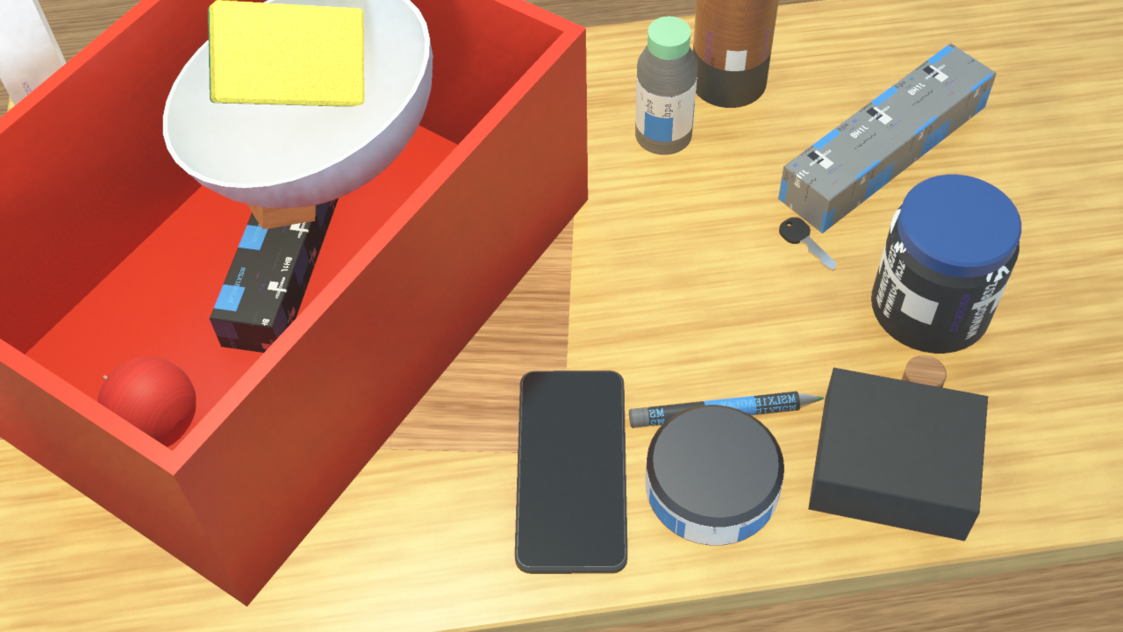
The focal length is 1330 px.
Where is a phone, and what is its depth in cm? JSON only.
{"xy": [571, 473], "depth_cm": 84.8}
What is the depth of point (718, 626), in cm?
175.5
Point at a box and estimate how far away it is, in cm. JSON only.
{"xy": [885, 137], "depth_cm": 96.3}
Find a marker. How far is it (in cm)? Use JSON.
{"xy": [739, 403], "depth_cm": 86.9}
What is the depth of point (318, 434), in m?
0.787
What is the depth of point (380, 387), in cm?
83.0
